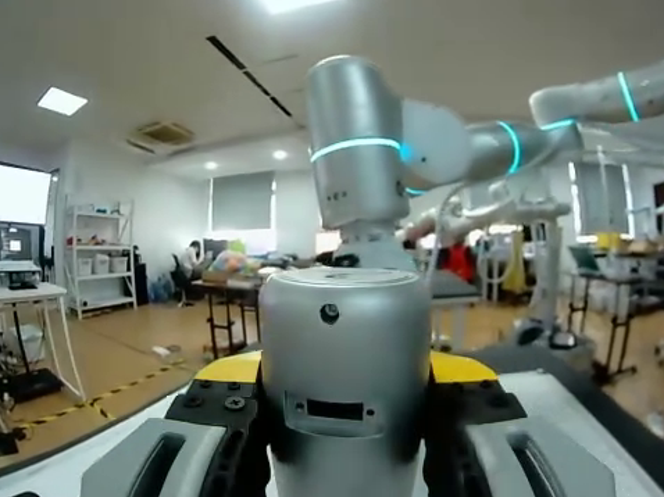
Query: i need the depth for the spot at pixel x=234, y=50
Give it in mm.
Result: 2000 millimetres
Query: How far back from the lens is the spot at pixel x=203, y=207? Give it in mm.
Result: 5706 millimetres
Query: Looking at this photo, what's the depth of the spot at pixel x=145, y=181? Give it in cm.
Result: 447.5 centimetres
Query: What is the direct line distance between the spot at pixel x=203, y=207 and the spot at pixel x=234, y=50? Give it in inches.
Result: 166.0 inches
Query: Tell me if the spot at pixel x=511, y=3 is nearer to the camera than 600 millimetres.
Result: no
